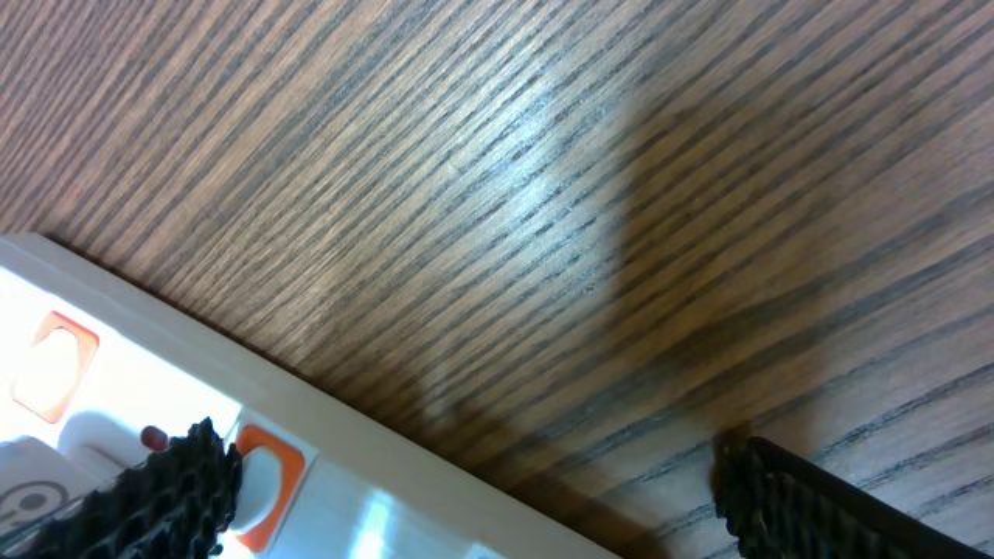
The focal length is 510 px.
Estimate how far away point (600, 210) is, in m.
0.094
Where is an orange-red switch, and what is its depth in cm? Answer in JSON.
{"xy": [64, 347], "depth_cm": 10.9}
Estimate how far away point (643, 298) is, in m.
0.095
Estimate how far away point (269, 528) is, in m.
0.099
